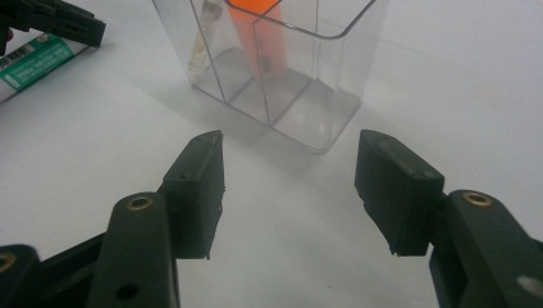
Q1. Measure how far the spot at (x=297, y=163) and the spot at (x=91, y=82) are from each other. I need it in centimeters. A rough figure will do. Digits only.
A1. 20

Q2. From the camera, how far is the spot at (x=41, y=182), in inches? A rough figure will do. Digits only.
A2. 7

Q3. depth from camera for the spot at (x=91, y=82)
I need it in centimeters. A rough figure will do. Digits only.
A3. 24

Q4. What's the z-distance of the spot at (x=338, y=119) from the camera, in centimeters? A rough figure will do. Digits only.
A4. 17

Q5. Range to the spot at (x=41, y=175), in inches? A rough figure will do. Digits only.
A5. 8

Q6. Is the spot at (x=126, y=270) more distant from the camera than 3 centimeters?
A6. Yes.

